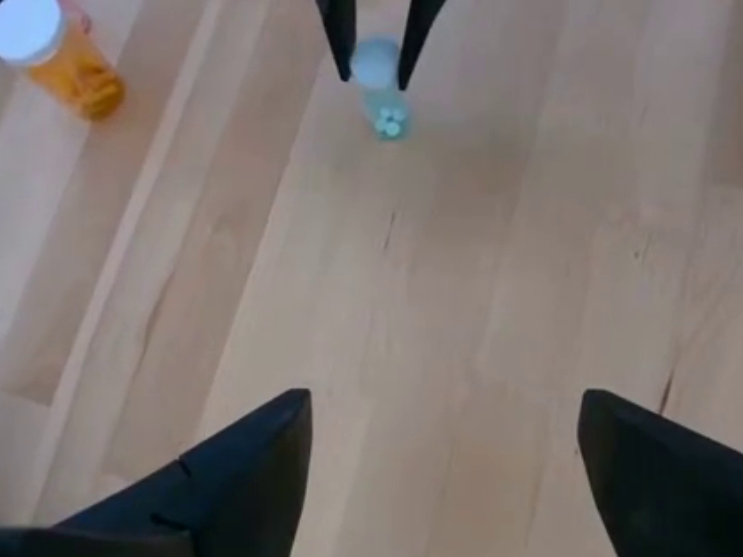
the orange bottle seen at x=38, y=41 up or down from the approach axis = up
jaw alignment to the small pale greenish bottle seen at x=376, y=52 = left by 18 mm, then up by 86 mm
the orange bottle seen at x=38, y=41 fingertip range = 342 mm
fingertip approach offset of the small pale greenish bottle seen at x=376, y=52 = 221 mm
